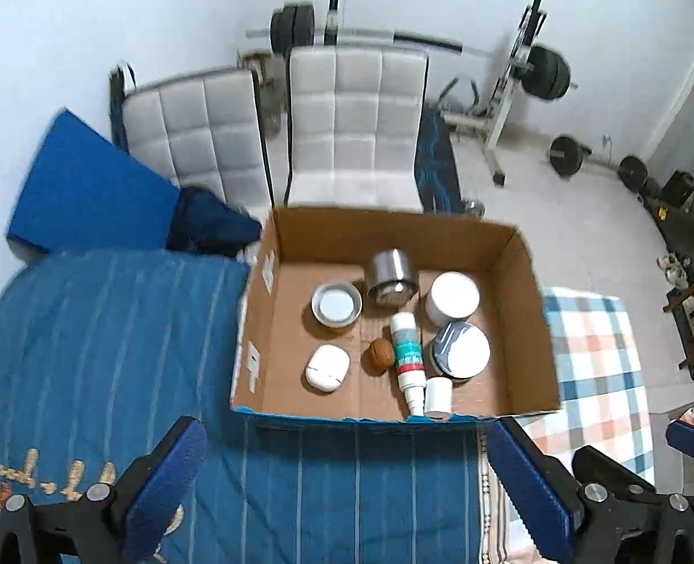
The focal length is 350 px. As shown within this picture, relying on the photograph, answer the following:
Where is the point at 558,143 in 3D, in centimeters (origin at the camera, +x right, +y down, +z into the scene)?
(134.4, -92.4, 179.7)

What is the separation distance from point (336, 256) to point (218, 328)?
7.45 inches

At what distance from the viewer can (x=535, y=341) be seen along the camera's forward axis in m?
0.364

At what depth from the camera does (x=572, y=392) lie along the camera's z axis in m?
0.405

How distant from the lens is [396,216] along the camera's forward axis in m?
0.424

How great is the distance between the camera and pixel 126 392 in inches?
14.39

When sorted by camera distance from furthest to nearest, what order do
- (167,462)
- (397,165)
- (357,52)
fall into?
1. (397,165)
2. (357,52)
3. (167,462)

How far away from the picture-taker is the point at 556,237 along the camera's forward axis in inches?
61.63

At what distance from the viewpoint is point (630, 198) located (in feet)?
6.293

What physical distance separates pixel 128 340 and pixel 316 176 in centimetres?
78.5

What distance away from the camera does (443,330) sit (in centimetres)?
41.8

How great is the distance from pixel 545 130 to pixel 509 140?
0.293m

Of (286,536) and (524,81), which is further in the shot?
(524,81)

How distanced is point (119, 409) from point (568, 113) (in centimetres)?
262.2

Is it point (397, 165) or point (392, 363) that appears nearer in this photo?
point (392, 363)

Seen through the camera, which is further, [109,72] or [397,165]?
[397,165]

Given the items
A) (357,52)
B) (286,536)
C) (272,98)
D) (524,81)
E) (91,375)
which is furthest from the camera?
(272,98)

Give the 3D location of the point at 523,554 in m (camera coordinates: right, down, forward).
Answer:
(0.223, 0.330, 0.287)

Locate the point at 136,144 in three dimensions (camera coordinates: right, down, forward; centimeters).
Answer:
(-53.7, -36.7, 72.4)

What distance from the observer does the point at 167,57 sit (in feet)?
2.701

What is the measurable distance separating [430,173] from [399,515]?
1390mm

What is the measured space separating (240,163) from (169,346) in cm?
59.8

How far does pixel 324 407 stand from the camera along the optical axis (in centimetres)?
38.7
